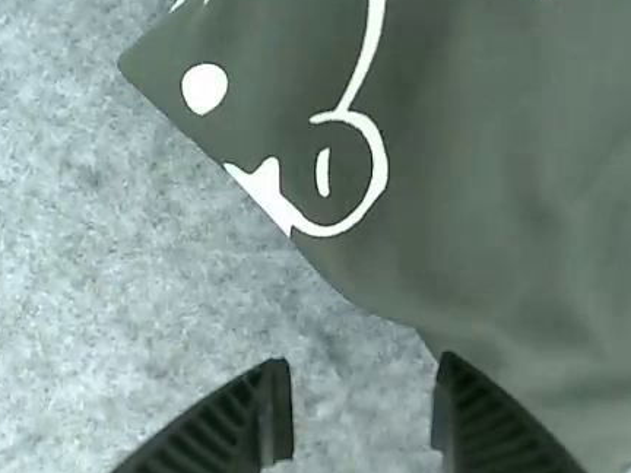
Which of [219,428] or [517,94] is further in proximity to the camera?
[517,94]

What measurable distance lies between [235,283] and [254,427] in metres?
0.068

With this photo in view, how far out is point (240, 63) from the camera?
16.5 centimetres

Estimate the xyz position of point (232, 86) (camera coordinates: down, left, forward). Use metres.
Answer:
(-0.037, 0.020, 0.167)

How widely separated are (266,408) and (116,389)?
8.3 cm

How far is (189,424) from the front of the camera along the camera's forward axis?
0.353ft

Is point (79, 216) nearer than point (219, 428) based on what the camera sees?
No

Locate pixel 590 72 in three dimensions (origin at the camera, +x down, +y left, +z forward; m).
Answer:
(-0.038, -0.063, 0.153)

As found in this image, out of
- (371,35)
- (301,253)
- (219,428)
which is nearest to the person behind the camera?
(219,428)

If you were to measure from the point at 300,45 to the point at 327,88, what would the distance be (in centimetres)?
1.1

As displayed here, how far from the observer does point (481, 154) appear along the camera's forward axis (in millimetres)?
159

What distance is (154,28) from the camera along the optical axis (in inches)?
6.65

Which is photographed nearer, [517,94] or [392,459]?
[517,94]

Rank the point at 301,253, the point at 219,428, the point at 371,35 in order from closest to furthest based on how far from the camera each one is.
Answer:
the point at 219,428, the point at 371,35, the point at 301,253

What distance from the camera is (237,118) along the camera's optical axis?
169 mm

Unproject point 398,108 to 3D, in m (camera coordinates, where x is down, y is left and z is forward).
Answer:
(-0.030, -0.020, 0.158)

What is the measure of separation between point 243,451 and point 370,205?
79 millimetres

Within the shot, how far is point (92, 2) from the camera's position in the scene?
16.9cm

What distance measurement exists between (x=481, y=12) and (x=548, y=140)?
33 millimetres

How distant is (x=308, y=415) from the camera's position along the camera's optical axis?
184 mm

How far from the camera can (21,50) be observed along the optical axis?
0.565 feet

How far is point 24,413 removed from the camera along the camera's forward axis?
189 millimetres

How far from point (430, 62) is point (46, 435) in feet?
0.482
